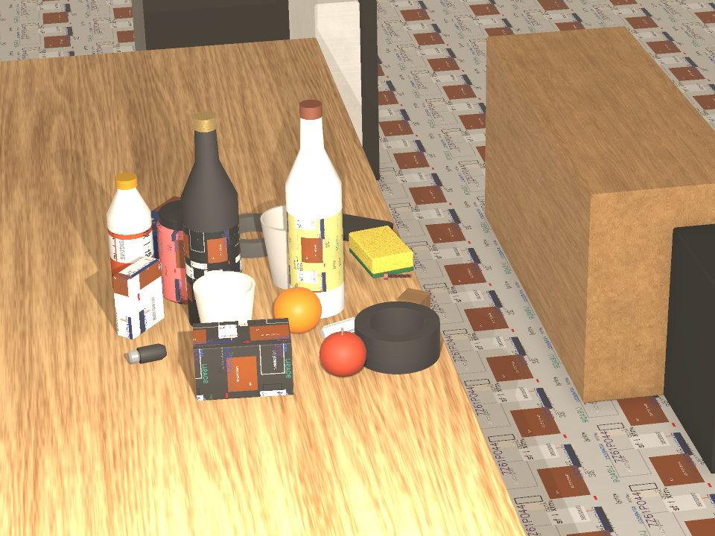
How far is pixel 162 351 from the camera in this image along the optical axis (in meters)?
2.547

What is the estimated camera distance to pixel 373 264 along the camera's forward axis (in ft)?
9.009

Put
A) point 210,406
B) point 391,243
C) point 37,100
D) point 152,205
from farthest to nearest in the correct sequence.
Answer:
point 37,100
point 152,205
point 391,243
point 210,406

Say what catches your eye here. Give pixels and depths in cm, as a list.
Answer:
- sponge (380, 251): 276.2 cm
- plug (147, 353): 254.0 cm

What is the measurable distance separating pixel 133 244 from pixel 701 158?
148.5 centimetres

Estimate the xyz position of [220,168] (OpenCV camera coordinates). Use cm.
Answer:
(-18.0, -13.1, 254.7)

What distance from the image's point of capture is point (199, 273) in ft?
8.485

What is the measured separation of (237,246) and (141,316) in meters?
0.163

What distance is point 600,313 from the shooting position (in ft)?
12.276

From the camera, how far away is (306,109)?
2.539 meters

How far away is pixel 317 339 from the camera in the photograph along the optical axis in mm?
2600

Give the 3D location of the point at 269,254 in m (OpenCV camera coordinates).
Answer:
(-0.123, -0.019, 2.716)

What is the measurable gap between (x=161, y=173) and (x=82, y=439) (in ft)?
2.645

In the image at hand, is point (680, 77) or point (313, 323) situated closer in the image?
point (313, 323)

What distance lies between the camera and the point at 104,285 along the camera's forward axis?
275.4 cm

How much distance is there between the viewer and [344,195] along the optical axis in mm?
3012

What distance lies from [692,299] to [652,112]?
1.743 ft

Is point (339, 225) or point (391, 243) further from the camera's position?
point (391, 243)
